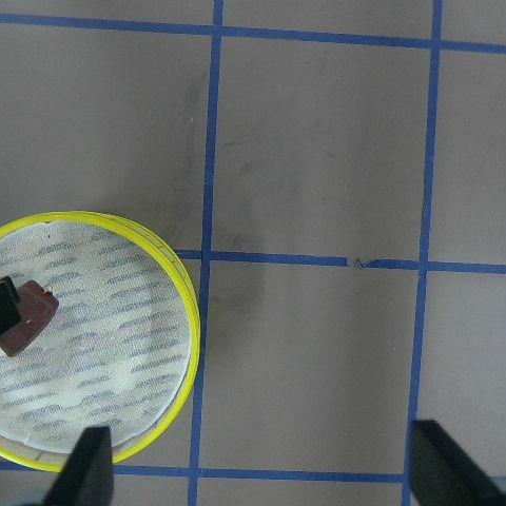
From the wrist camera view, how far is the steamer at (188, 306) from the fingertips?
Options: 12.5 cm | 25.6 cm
25.6 cm
